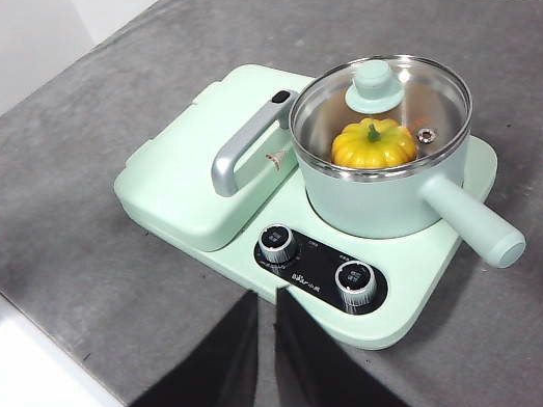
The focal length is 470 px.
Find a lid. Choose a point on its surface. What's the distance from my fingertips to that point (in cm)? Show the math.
Where the fingertips would meet: at (268, 305), depth ≈ 12.3 cm
Lid: at (381, 101), depth ≈ 39.6 cm
Ahead = object depth - fingertip depth = 39.6 - 12.3 = 27.3 cm
Right of the fingertips ≈ 9.8 cm
Down from the fingertips ≈ -10.7 cm
Distance = sqrt(ahead^2 + right^2 + down^2) = sqrt(27.3^2 + 9.8^2 + (-10.7)^2) = 30.9 cm
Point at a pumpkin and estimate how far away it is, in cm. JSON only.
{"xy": [373, 145], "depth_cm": 44.1}
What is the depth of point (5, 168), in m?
0.76
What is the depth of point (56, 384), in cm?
47.7
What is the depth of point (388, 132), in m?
0.45
